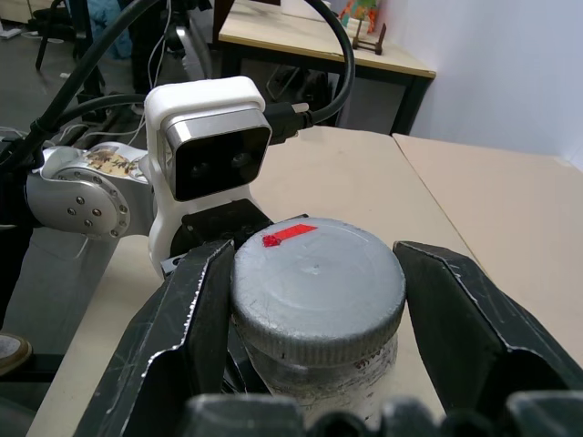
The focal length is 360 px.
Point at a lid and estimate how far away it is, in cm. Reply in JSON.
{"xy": [316, 287], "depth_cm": 9.1}
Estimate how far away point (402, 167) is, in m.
0.610
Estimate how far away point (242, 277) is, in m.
0.094
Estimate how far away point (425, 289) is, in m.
0.082
